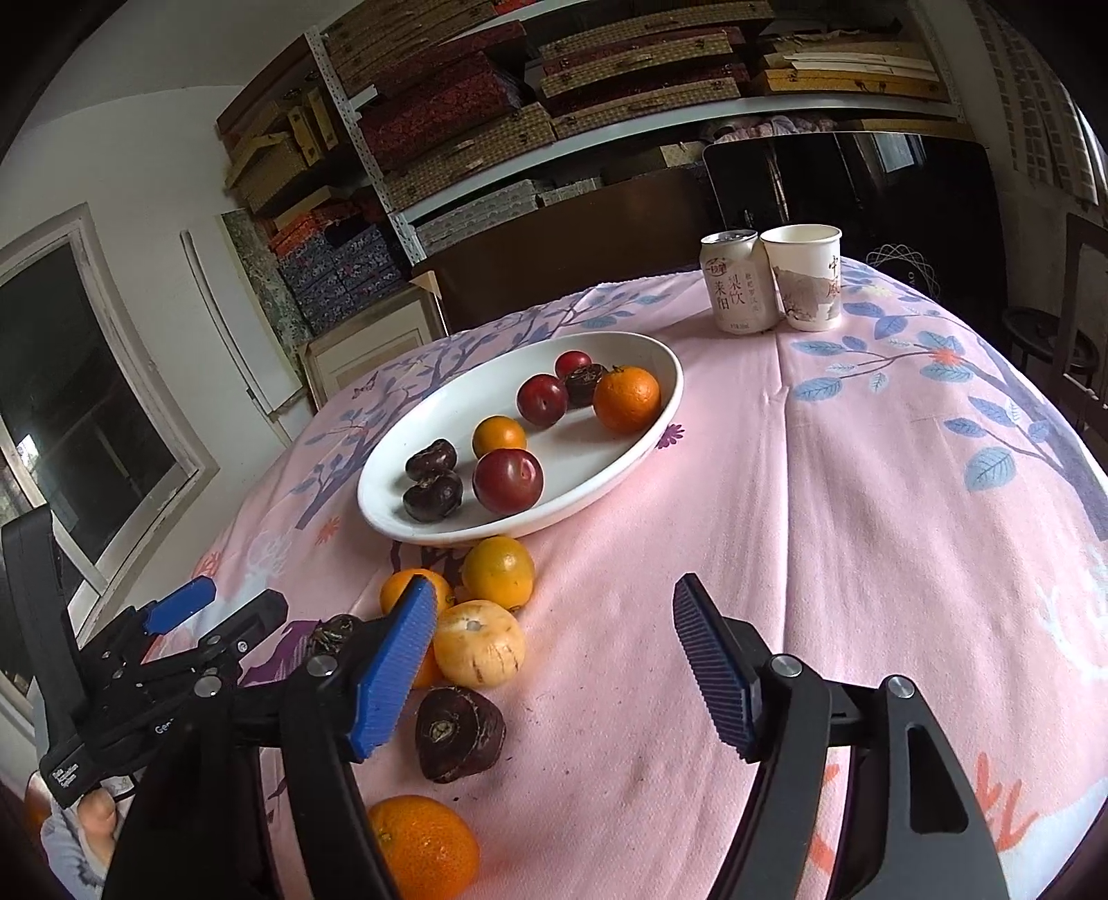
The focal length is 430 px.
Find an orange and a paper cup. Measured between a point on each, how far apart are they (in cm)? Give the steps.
Orange: pixel (629, 395), depth ≈ 26.2 cm
Paper cup: pixel (802, 251), depth ≈ 26.0 cm
Gap in the image plane ≈ 19.2 cm
Depth gap = 26.2 - 26.0 = 0.2 cm
Straight-line distance = sqrt(gap in the image plane^2 + depth gap^2) = sqrt(19.2^2 + 0.2^2) = 19.2 cm
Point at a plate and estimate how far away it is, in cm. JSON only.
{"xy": [582, 460], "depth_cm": 28.1}
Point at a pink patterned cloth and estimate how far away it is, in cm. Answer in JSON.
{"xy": [871, 491], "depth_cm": 17.1}
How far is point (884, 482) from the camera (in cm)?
17.0
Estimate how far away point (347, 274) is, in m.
1.308
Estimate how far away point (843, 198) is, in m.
1.580
